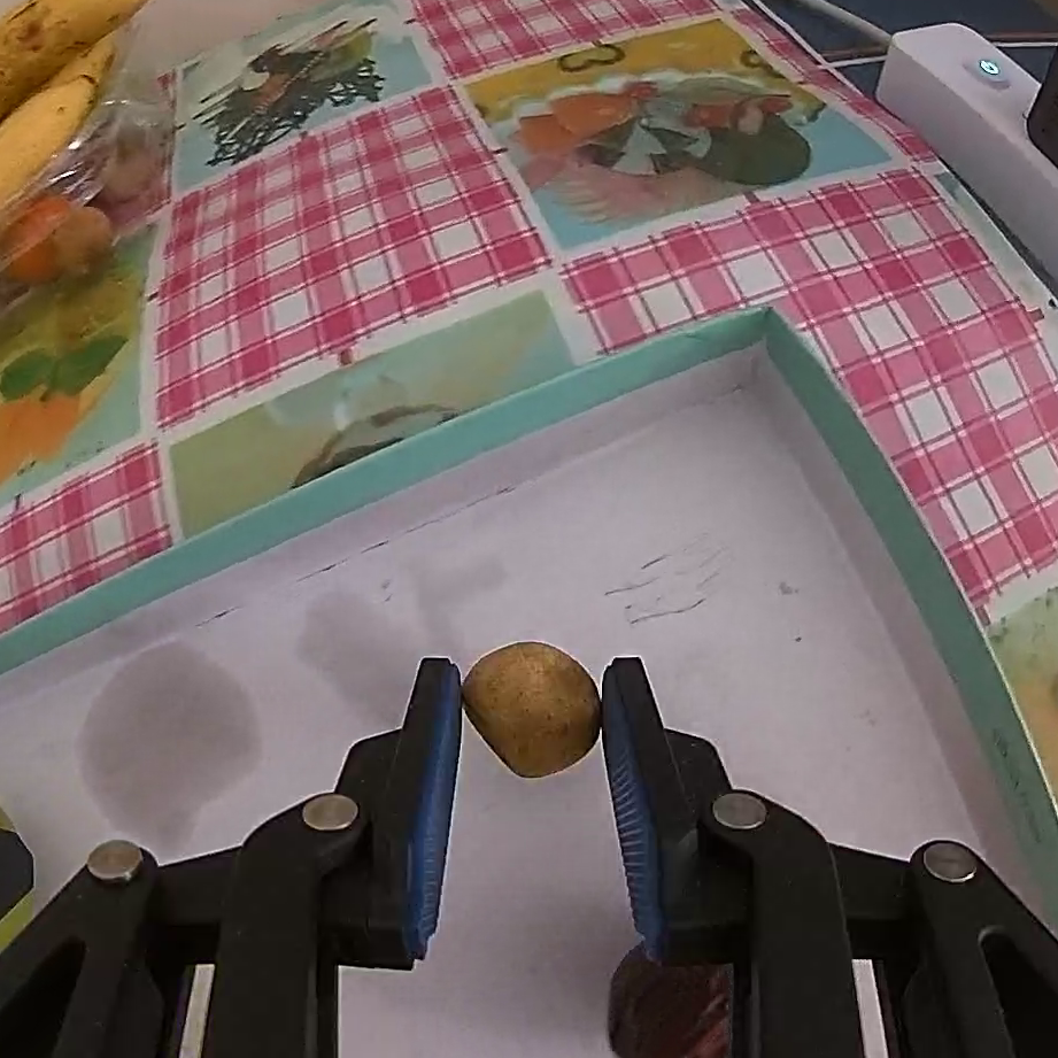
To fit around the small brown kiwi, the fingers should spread 2.2 centimetres.
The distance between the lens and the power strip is 16.3 centimetres.
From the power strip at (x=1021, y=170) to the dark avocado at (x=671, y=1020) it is 24.2 centimetres.
